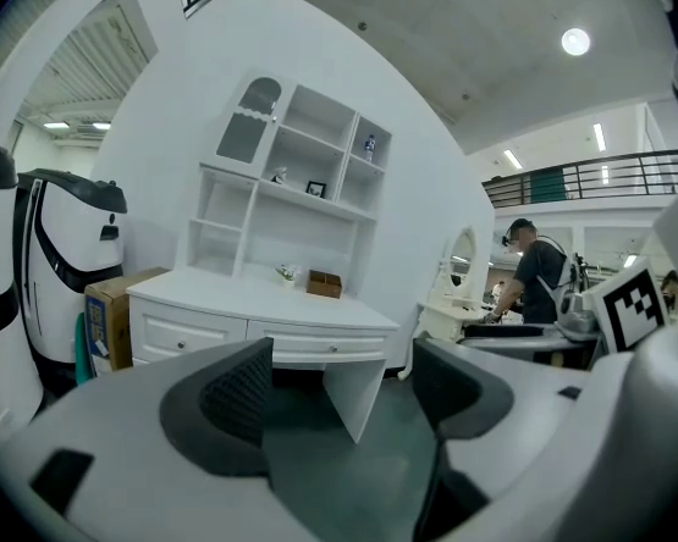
what is distance of the shelves seen at (308, 139) to the camera
I need it in meters. Reply in plain English. The shelves seen at (308, 139) lies at roughly 0.844 metres from the camera.
what is distance of pixel (341, 298) to the camera
I need it in meters. Reply in plain English. Pixel (341, 298) lies at roughly 1.076 metres from the camera.
what is distance of pixel (381, 106) to the camera
I need it in meters. Reply in plain English. Pixel (381, 106) lies at roughly 1.155 metres from the camera.
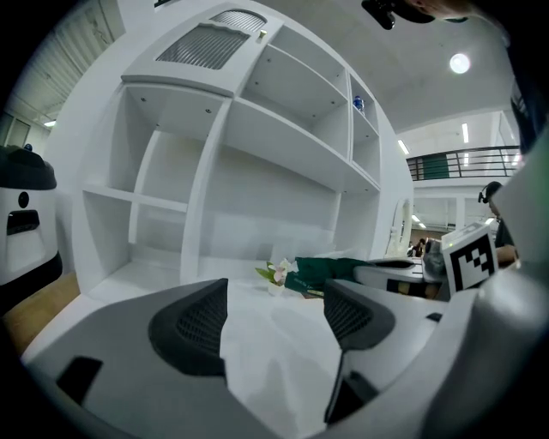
what is distance of the pack seen at (331, 270) to the camera
I need it in meters. Reply in plain English. The pack seen at (331, 270) lies at roughly 0.204 metres from the camera.
what is distance of pixel (340, 129) to the camera
I need it in meters. Reply in plain English. Pixel (340, 129) lies at roughly 0.425 metres from the camera.
what is distance of pixel (353, 178) to the camera
I need it in meters. Reply in plain English. Pixel (353, 178) lies at roughly 0.490 metres from the camera.
